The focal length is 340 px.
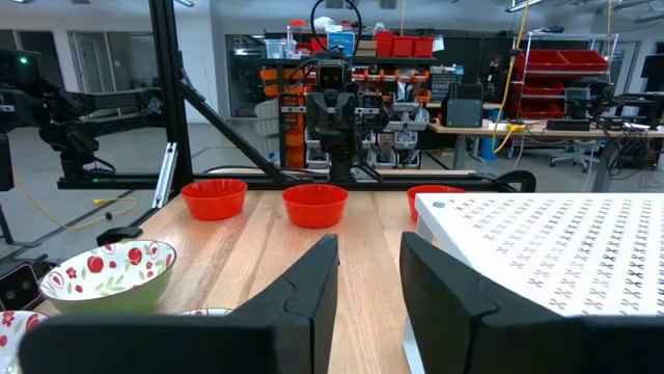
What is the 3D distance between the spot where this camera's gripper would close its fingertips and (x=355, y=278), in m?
0.355

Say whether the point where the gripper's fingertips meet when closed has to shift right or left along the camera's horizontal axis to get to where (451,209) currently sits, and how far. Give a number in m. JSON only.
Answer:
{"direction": "right", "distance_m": 0.070}

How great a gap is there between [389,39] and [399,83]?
0.346 metres

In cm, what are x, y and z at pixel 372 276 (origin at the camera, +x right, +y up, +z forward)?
(5.3, -11.7, 45.2)

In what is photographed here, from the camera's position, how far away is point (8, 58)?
0.599m

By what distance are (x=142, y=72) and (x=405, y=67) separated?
14.436ft

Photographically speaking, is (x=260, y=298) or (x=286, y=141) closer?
(x=260, y=298)

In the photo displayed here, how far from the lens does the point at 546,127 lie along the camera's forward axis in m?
2.449

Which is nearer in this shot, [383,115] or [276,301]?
[276,301]

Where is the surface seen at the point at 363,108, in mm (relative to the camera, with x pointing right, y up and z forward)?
(54, 149, 611)

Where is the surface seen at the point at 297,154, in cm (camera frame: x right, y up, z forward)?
(-35.7, 34.7, 325.2)

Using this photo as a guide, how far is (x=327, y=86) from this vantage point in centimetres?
60.3

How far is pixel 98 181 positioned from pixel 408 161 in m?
2.255

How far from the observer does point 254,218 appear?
0.633 meters

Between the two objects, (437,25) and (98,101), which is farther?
(437,25)

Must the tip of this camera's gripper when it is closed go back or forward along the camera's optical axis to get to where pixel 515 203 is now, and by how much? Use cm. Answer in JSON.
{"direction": "forward", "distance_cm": 12.6}

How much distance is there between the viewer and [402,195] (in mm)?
765

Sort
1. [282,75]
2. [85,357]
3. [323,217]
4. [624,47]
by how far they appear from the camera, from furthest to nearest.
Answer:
[624,47], [282,75], [323,217], [85,357]

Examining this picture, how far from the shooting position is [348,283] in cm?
43.8

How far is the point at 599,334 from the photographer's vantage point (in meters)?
0.034

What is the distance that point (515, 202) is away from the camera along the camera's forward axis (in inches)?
9.34

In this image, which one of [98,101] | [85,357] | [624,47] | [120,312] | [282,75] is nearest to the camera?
[85,357]

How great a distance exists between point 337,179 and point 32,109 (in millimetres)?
619

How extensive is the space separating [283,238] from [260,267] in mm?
94

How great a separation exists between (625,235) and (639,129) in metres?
2.990

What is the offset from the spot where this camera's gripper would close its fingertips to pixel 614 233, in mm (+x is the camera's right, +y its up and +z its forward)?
(152, -7, 82)

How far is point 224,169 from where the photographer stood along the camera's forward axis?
917mm
